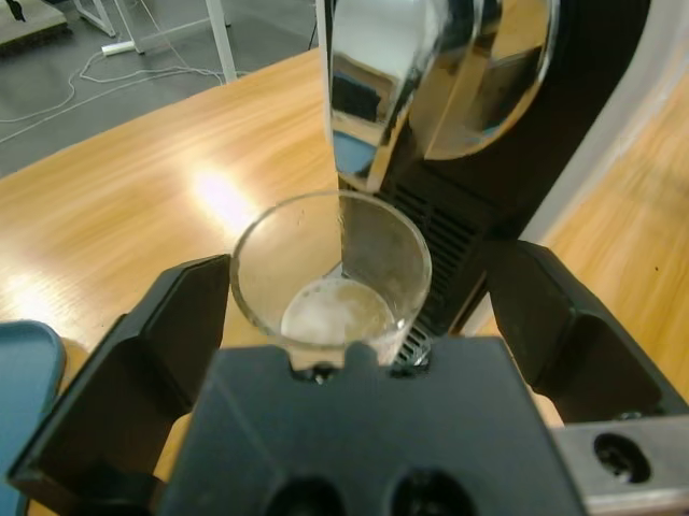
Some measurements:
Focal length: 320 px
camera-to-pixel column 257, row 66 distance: 198.9 cm
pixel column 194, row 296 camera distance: 9.3 cm
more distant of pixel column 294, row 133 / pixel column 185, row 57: pixel column 185, row 57
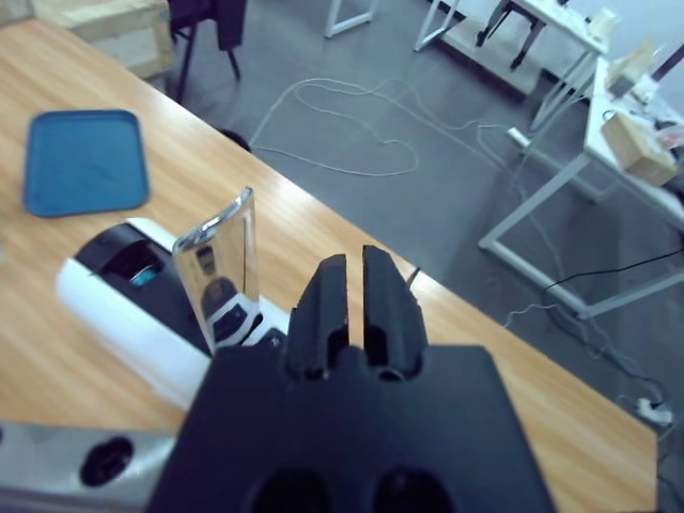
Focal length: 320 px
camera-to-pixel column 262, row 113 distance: 183.5 cm
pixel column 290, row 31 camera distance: 240.2 cm
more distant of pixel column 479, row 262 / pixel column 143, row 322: pixel column 479, row 262
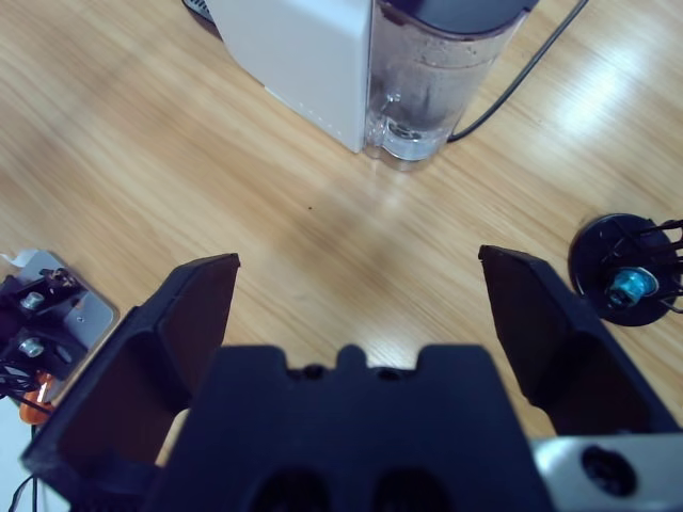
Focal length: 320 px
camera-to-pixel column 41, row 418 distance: 28.4 cm
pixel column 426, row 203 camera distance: 32.1 cm
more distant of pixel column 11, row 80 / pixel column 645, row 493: pixel column 11, row 80
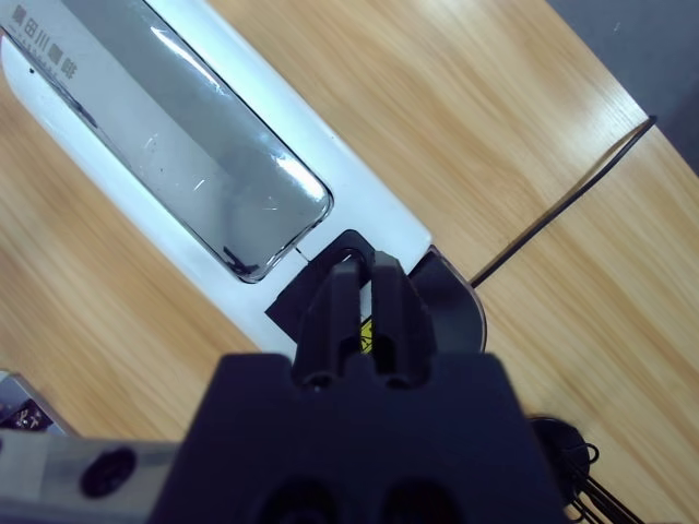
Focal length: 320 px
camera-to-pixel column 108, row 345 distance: 33.9 cm
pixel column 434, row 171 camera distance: 34.4 cm
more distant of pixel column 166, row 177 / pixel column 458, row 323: pixel column 458, row 323
